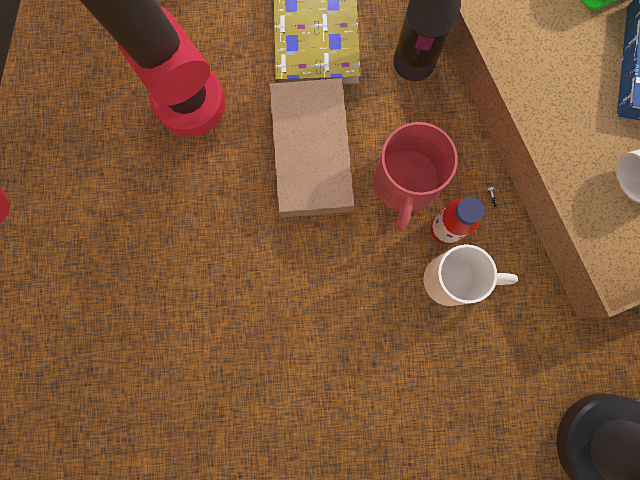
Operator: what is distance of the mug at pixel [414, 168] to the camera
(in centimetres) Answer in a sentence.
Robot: The mug at pixel [414, 168] sits about 71.5 cm away.
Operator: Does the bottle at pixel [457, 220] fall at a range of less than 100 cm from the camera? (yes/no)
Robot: yes
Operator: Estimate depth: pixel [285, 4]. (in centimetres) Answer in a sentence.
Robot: Pixel [285, 4] sits about 73.4 cm away.
